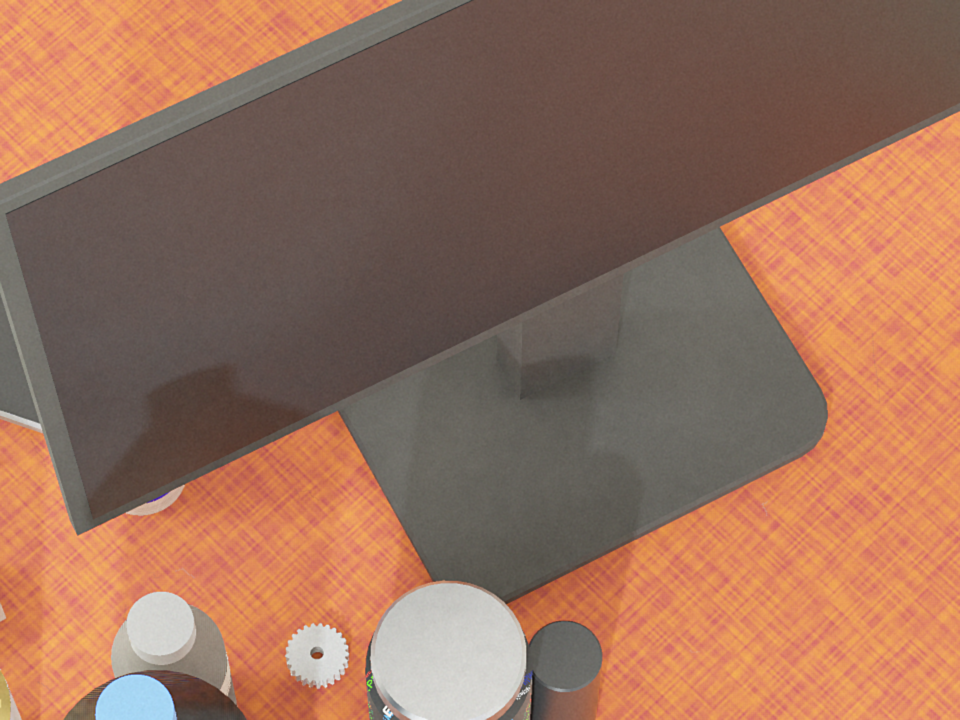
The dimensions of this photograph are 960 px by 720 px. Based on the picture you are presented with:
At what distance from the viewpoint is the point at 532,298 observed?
1.517 meters

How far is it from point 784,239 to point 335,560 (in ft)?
0.950

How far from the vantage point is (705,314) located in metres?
1.667

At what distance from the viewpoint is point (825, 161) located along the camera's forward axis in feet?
5.091

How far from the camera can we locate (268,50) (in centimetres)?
174.1

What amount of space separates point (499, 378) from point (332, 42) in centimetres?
45.0

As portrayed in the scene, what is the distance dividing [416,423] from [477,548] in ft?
0.241

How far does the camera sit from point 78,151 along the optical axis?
1.206 m

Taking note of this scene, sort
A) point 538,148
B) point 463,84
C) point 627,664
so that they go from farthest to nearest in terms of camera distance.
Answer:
point 627,664
point 538,148
point 463,84

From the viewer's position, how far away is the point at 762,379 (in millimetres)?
1652

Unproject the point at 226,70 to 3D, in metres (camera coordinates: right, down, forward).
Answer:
(-0.134, -0.153, 1.736)

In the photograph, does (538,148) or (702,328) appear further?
(702,328)

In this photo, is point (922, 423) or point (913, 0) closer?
point (913, 0)

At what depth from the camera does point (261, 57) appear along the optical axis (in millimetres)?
1740

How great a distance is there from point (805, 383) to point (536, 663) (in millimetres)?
233

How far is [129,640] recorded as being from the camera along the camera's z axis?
147.9 centimetres

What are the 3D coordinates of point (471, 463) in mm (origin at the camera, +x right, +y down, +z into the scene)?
(-4, 52, 1633)
